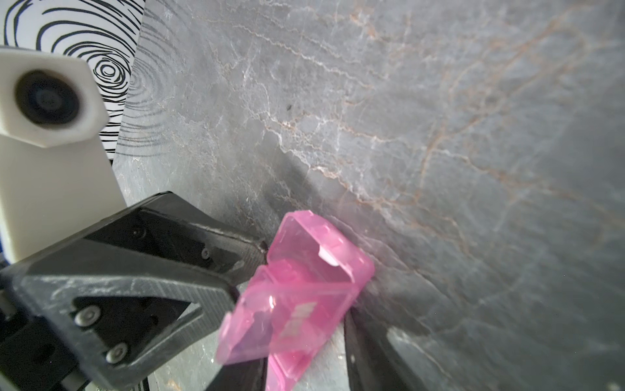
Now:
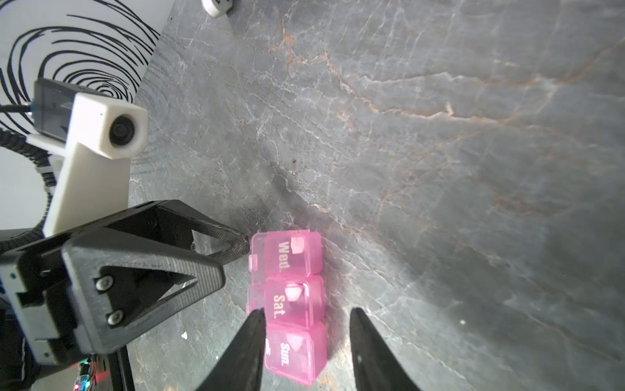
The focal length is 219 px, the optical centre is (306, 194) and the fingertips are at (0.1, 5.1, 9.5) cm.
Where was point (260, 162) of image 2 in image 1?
[249, 116]
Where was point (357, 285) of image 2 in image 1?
[385, 292]
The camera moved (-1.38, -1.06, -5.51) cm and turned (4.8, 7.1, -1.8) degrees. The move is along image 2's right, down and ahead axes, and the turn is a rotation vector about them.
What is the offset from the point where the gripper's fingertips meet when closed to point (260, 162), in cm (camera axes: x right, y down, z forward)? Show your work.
Same point in image 1: (249, 116)
Lens distortion: small
With the camera's turn undone = (249, 116) rotated by (-4.8, -7.1, 1.8) degrees = (223, 131)
Parallax in x = 223 - 260 = -37 px
Pixels from centre = 223 - 306 = -83 px
Depth = (focal length × move right - pixels from centre × move ahead) / parallax = (219 × (-1.38) - (-83) × (-5.51)) / (-37) = (-302.22 - 457.33) / (-37) = -759.55 / (-37) = 20.5 cm
Right of the camera ≈ -4.3 cm
Down from the camera ≈ -2.8 cm
From the fingertips = (right, down, depth) - fingertips = (-4.3, -2.8, 20.5) - (0.1, 5.1, 9.5) = (-4.4, -7.9, 11.0) cm
Between the fingers? no
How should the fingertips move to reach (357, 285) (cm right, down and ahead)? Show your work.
Same point in image 1: (385, 292)
Lens distortion: small
With the camera's turn undone = (385, 292) rotated by (-4.8, -7.1, 1.8) degrees = (355, 313)
Parallax in y = 313 - 285 = 28 px
Pixels from centre = 313 - 194 = 119 px
Depth = (focal length × move down - pixels from centre × move ahead) / parallax = (219 × (-1.06) - 119 × (-5.51)) / 28 = (-232.14 - (-655.69)) / 28 = 423.55 / 28 = 15.1 cm
Right of the camera ≈ 3.6 cm
Down from the camera ≈ 5.8 cm
From the fingertips = (right, down, depth) - fingertips = (3.6, 5.8, 15.1) - (0.1, 5.1, 9.5) = (3.5, 0.7, 5.6) cm
Between the fingers? no
